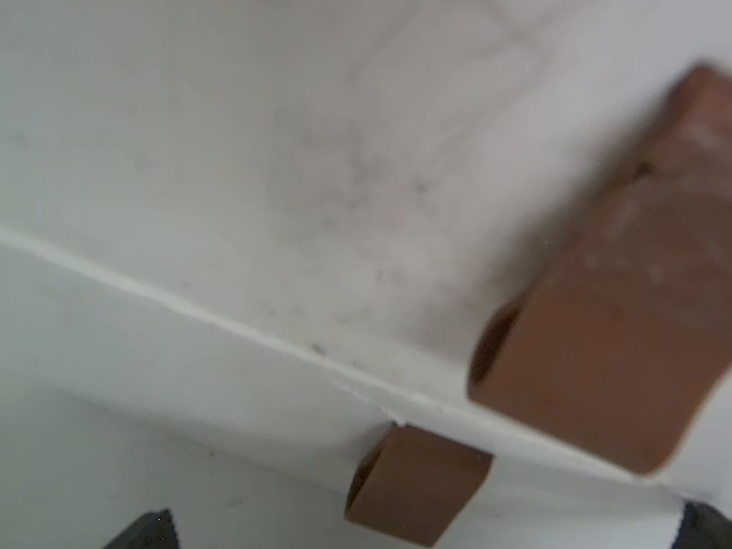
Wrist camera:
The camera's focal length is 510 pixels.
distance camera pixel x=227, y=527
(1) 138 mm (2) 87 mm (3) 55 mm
(1) 138 mm
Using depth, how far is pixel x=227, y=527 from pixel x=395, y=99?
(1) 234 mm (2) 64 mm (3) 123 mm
(3) 123 mm
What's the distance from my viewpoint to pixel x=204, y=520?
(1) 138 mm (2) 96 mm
(1) 138 mm
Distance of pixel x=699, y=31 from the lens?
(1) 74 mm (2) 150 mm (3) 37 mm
(3) 37 mm
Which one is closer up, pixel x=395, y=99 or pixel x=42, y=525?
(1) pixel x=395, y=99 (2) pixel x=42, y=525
(1) pixel x=395, y=99
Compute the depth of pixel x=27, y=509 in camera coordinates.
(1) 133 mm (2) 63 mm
(1) 133 mm
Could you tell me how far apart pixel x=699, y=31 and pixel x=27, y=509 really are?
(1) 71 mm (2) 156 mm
(2) 156 mm
